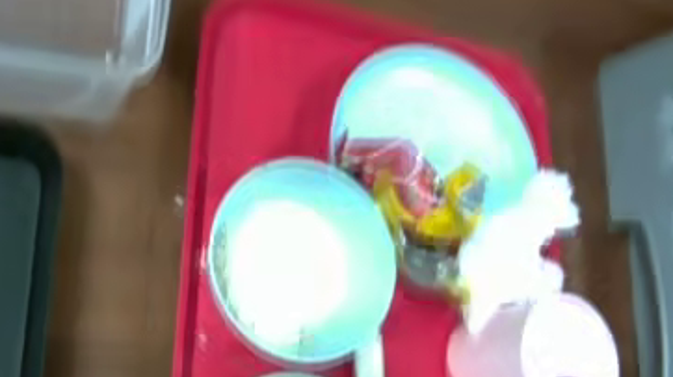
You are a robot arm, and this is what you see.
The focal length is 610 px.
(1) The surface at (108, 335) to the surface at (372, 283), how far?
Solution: 16.1 centimetres
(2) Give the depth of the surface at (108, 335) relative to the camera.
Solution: 33.1 centimetres
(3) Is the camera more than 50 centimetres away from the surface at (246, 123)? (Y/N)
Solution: N
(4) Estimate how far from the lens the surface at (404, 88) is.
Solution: 47.7 centimetres
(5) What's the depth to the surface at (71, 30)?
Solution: 36.7 centimetres
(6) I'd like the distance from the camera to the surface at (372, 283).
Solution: 37.8 centimetres
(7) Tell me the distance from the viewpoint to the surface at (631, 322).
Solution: 53.5 centimetres
